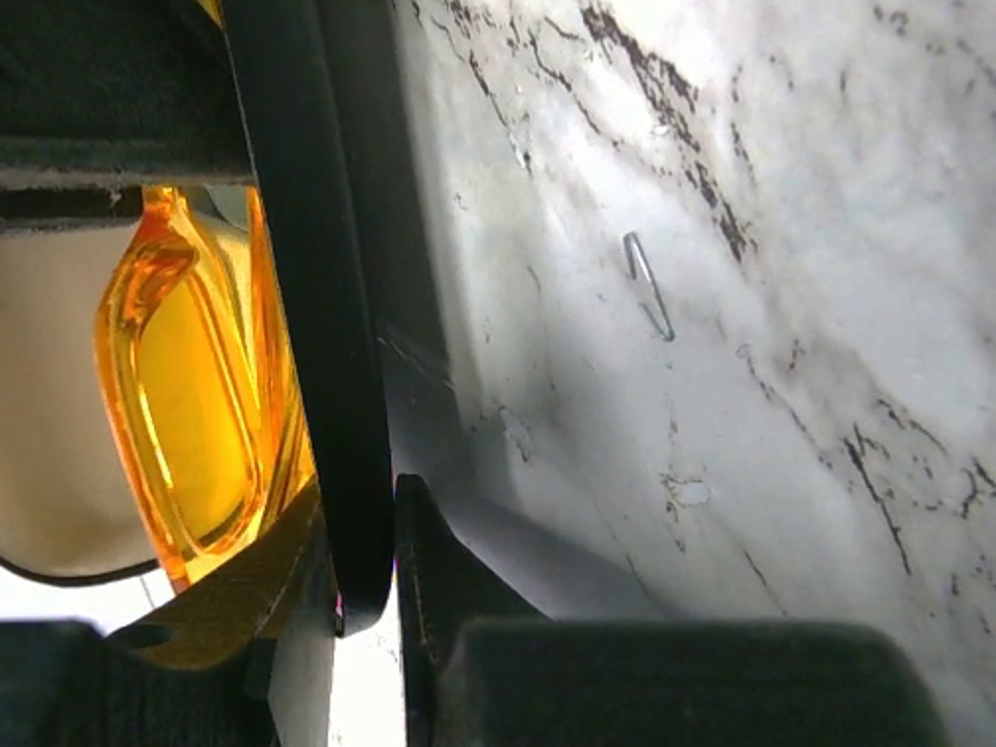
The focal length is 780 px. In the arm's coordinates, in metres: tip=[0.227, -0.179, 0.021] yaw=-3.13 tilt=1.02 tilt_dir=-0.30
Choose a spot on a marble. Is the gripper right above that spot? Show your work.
Marble: pixel (783, 97)
Spot straight below the gripper: (408, 476)
Gap right in the image ≈ 0.057 m
Gap up in the image ≈ 0.083 m
Image right, in the arm's axes = (cos(yaw), sin(yaw)) = (cos(-3.13), sin(-3.13)) = (-1.000, -0.012)
Image up, in the arm's axes = (-sin(yaw), cos(yaw)) = (0.012, -1.000)
Move = gap right × image right + gap up × image up = 0.057 × (-1.000, -0.012) + 0.083 × (0.012, -1.000) = (-0.056, -0.084) m
Target = tip + move = (0.227, -0.179) + (-0.056, -0.084) = (0.171, -0.263) m
Distance to move = √((-0.056)² + (-0.084)²) = 0.101 m
Lined up (within 0.02 m)? 0.101 ≥ 0.02, so no
